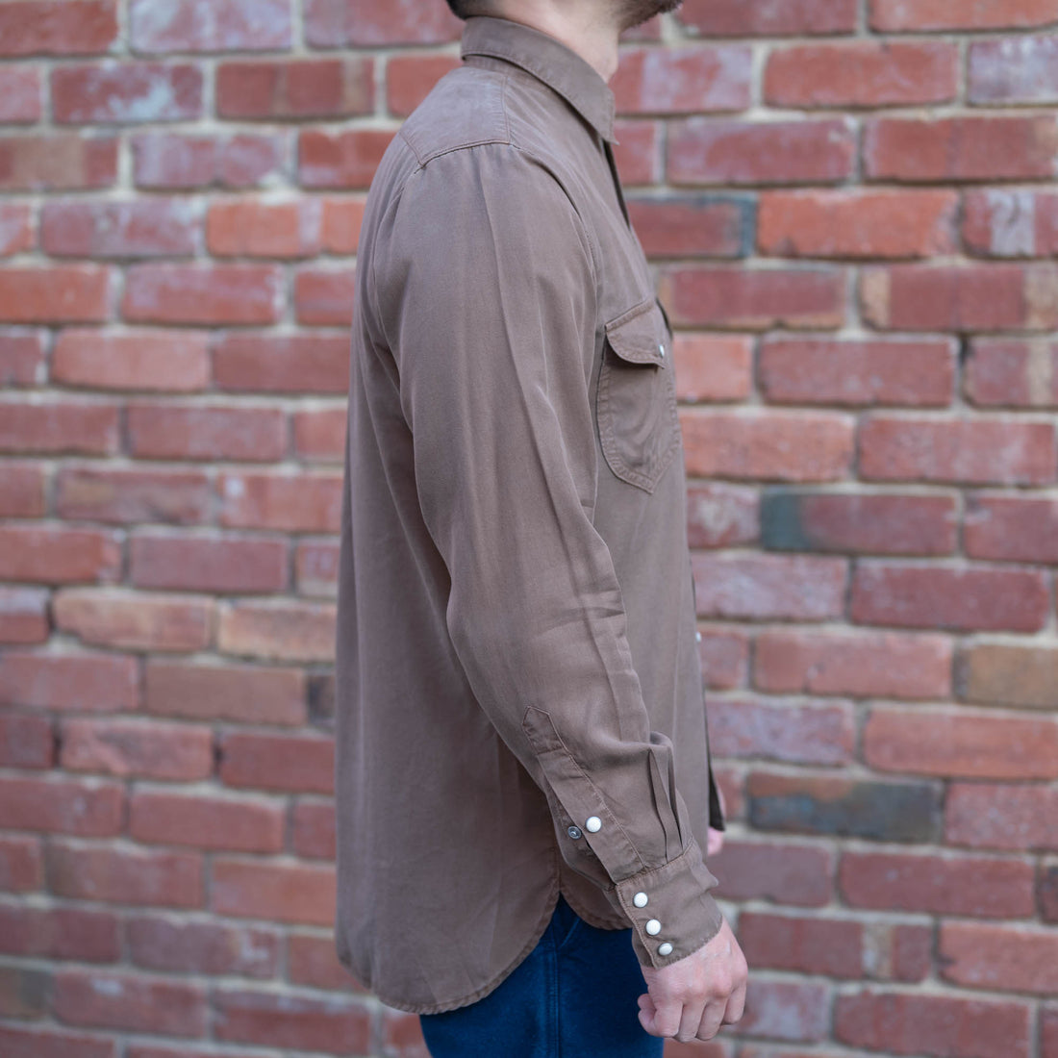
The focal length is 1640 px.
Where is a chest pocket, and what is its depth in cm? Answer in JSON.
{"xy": [638, 398], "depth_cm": 130.9}
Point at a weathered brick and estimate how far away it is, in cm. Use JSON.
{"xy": [843, 807], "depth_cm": 182.1}
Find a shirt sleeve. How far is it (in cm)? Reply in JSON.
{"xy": [536, 518], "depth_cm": 116.3}
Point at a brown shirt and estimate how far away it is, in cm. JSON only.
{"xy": [512, 551], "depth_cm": 116.1}
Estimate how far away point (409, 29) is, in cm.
180.4
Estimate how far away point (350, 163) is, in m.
1.827
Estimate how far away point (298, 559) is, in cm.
188.9
